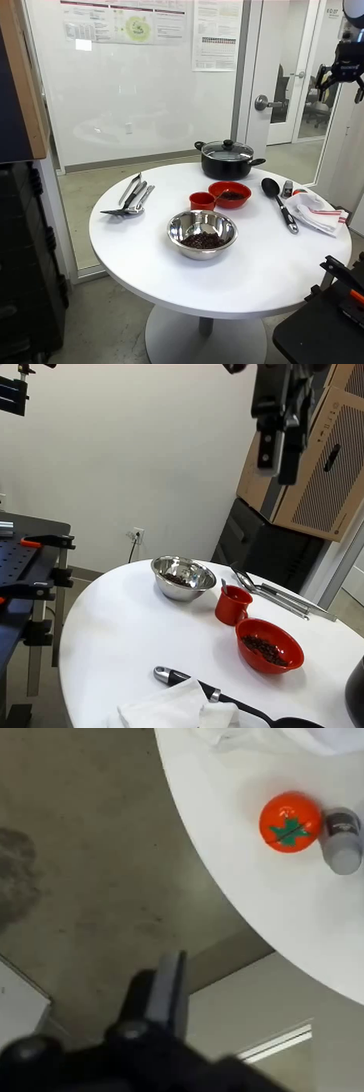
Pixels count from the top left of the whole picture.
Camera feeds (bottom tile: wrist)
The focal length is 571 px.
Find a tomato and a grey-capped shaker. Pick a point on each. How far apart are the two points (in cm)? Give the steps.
Tomato: pixel (291, 821), depth ≈ 53.7 cm
Grey-capped shaker: pixel (341, 842), depth ≈ 52.2 cm
Offset across the image ≈ 5.0 cm
Depth offset = 53.7 - 52.2 = 1.5 cm
Total distance = sqrt(offset across the image^2 + depth offset^2) = sqrt(5.0^2 + 1.5^2) = 5.2 cm
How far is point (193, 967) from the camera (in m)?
1.758
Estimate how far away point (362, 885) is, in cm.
62.5
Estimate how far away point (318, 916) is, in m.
0.653
